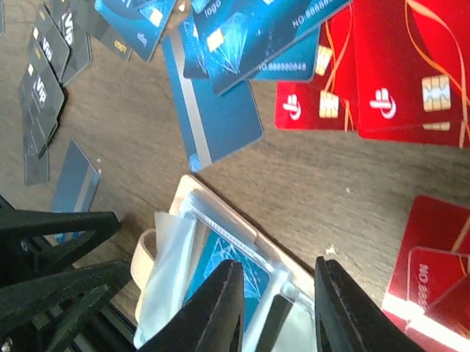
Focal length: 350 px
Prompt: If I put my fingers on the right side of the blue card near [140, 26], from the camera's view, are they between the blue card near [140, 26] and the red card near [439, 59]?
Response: yes

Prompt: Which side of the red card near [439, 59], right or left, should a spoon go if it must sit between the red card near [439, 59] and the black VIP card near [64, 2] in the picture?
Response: left

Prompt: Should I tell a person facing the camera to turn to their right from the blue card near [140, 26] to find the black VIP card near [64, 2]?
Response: yes

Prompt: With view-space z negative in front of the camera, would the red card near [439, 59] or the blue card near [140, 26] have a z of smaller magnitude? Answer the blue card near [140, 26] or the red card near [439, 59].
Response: the red card

